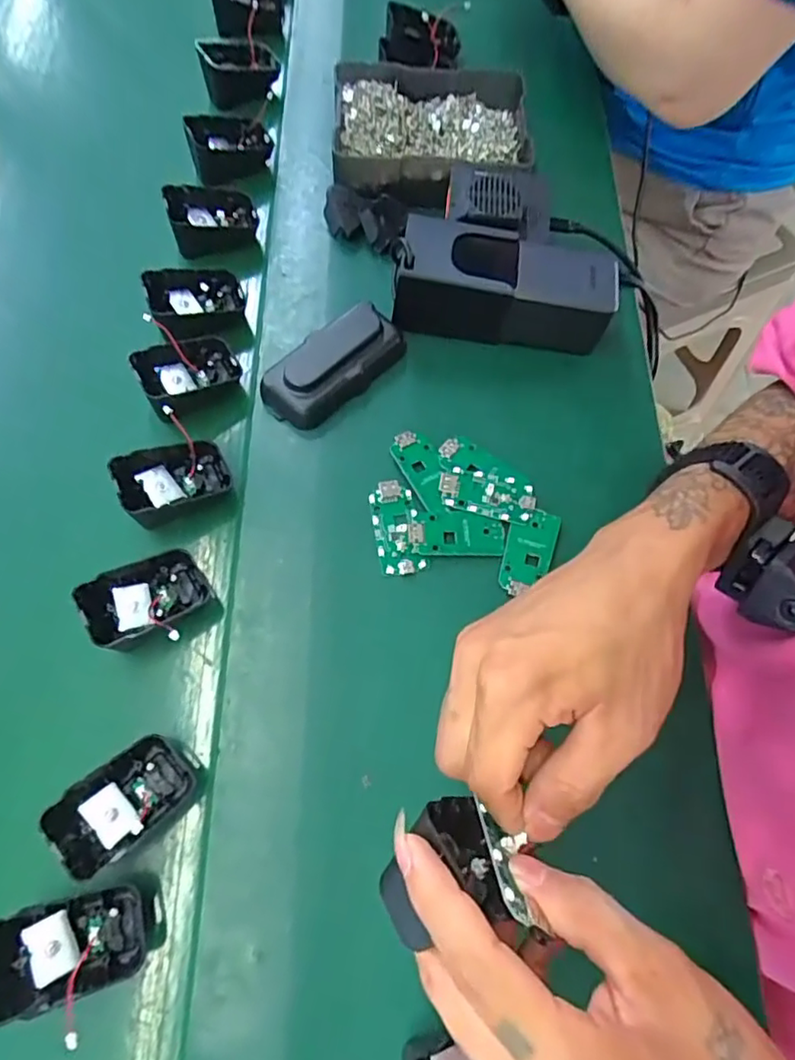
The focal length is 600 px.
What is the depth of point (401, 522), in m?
0.393
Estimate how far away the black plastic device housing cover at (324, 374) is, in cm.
42.6
